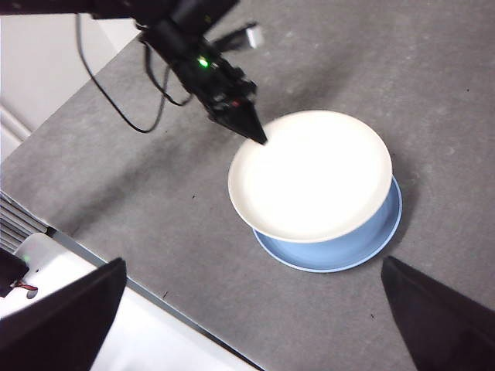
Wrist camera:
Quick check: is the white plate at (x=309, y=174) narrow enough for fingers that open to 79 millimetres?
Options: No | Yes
No
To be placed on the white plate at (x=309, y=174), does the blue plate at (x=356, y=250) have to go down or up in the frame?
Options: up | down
up
